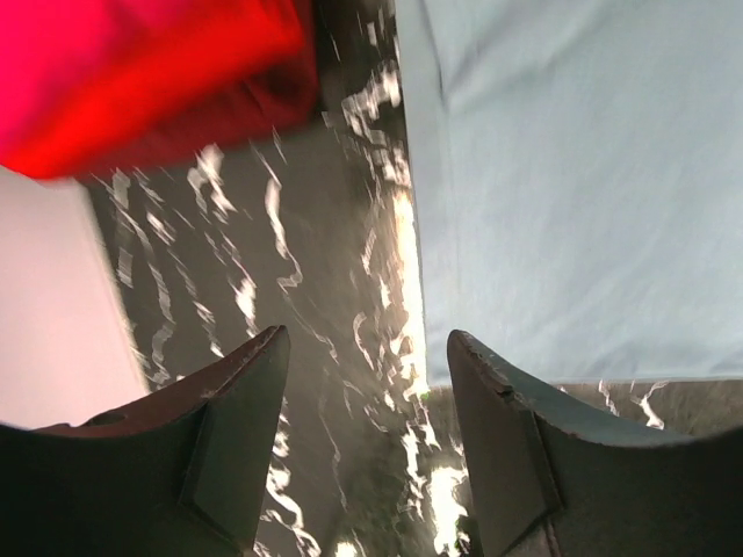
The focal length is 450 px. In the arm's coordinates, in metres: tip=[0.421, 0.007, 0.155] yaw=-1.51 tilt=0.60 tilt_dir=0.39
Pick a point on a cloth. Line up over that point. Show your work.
Cloth: pixel (576, 127)
Going straight down, the gripper lands at: (419, 247)
Gap right in the picture ≈ 0.082 m
Gap up in the picture ≈ 0.073 m
Picture right, in the arm's axes = (cos(yaw), sin(yaw)) = (cos(-1.51), sin(-1.51)) = (0.061, -0.998)
Picture up, in the arm's axes = (-sin(yaw), cos(yaw)) = (0.998, 0.061)
Move = gap right × picture right + gap up × picture up = 0.082 × (0.061, -0.998) + 0.073 × (0.998, 0.061) = (0.078, -0.077) m
Target = tip + move = (0.421, 0.007) + (0.078, -0.077) = (0.499, -0.070) m
Length of the move = √(0.078² + (-0.077)²) = 0.110 m
Already lined up (within 0.02 m)? 0.110 ≥ 0.02, so no
